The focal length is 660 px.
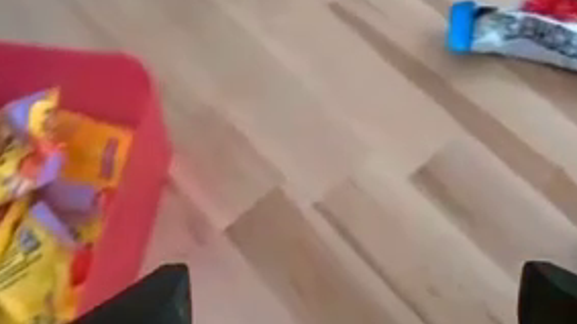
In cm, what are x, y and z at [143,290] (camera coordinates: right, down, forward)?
(-2.0, 1.8, 9.3)

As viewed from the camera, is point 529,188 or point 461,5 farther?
point 461,5

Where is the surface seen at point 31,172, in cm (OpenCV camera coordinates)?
(-12.1, 0.5, 31.4)

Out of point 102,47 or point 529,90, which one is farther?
point 102,47

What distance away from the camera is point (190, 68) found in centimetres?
39.0

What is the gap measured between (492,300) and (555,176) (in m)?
0.07

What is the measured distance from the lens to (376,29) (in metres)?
0.39

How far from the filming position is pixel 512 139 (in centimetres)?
34.9

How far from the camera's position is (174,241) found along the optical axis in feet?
1.14

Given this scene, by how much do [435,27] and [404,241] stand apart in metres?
0.13

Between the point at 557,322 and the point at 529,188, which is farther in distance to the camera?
the point at 529,188

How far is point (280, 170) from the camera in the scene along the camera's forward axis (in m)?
0.36

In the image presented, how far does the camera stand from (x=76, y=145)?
0.36 metres

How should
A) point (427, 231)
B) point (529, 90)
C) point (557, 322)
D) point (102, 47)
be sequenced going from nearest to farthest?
1. point (557, 322)
2. point (427, 231)
3. point (529, 90)
4. point (102, 47)

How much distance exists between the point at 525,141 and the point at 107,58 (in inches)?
8.58

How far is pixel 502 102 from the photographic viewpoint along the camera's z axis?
1.177 feet

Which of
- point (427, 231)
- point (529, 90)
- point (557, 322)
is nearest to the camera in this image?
point (557, 322)

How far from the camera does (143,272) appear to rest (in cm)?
34.0

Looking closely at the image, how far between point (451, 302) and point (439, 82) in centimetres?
12.4

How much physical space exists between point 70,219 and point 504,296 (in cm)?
21.6

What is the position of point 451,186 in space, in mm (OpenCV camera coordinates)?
(85, 13, 342)

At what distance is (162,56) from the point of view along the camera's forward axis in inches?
15.59

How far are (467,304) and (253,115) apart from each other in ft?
0.50
